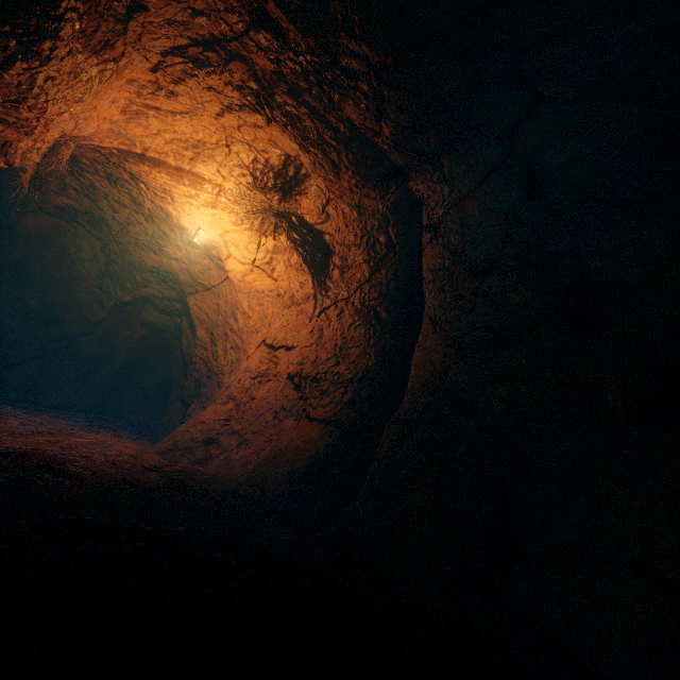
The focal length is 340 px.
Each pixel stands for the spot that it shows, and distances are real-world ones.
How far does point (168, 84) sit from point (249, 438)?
516cm

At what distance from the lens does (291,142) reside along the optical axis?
466 centimetres

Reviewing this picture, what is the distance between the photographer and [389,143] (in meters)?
4.29

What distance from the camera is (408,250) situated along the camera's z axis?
5105 mm

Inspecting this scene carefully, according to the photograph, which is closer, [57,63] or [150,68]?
[57,63]

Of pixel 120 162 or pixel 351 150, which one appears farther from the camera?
pixel 120 162

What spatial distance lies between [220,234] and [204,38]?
3.88 metres

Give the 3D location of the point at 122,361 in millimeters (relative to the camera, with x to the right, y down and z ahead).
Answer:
(-6286, 630, 9836)

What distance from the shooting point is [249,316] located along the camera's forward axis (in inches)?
305

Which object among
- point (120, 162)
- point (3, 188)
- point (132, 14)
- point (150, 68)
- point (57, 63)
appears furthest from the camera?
point (3, 188)

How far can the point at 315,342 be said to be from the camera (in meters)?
5.53

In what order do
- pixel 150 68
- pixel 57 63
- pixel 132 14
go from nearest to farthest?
pixel 57 63, pixel 132 14, pixel 150 68

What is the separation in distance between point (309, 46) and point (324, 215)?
2.56 m

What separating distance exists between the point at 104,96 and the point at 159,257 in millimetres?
4344

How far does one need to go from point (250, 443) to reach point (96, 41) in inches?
201

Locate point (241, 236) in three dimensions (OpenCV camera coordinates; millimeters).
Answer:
(-2153, -2270, 7449)

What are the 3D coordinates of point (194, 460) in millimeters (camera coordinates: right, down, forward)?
(-2401, 1997, 5629)

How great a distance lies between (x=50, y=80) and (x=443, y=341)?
4880 millimetres

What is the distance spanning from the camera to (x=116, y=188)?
7.10 meters

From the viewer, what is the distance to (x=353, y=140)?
4.39 m

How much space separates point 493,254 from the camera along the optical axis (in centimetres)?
399

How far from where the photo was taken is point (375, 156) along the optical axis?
4582mm
